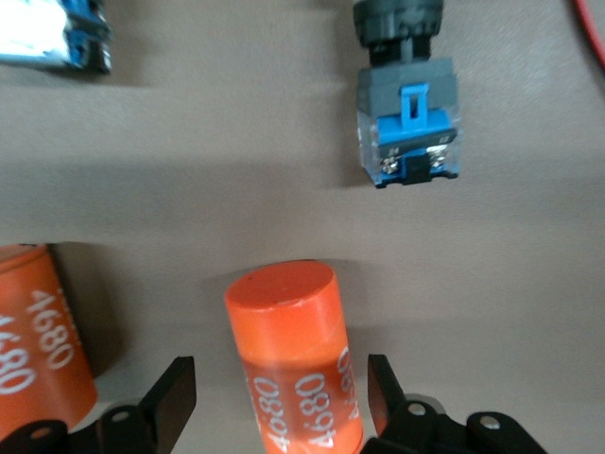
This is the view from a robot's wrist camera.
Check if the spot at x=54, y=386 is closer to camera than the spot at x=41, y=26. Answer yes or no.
no
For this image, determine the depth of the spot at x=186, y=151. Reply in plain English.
0.155 metres from the camera.
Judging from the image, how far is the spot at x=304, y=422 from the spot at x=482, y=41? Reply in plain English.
Close to 0.166 metres.
